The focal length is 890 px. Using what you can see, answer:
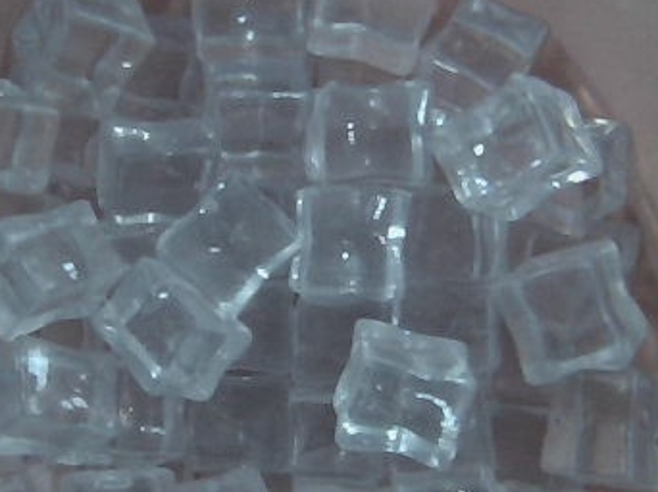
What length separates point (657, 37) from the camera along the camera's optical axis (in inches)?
7.06

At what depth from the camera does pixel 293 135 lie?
0.631ft

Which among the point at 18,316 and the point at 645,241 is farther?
the point at 645,241

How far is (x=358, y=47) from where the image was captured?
0.192m

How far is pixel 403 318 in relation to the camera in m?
0.194

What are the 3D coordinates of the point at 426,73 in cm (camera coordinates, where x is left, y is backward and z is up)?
(-2.0, -19.5, 3.7)

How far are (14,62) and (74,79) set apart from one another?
0.014 m

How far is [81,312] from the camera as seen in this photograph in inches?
7.11

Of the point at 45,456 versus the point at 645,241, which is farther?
the point at 645,241

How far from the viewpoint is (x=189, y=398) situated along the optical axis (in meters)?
0.187

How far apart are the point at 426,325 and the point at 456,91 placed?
5.0 centimetres

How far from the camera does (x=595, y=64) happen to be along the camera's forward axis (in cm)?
19.5

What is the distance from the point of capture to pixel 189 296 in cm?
18.3

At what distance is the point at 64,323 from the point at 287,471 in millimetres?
58

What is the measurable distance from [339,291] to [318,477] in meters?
0.042

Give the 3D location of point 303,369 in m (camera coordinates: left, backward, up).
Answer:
(0.006, -0.196, -0.027)

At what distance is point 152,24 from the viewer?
0.190m

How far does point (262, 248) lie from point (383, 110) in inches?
1.55

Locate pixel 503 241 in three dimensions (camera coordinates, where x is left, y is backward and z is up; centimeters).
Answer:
(-3.6, -19.4, 0.1)
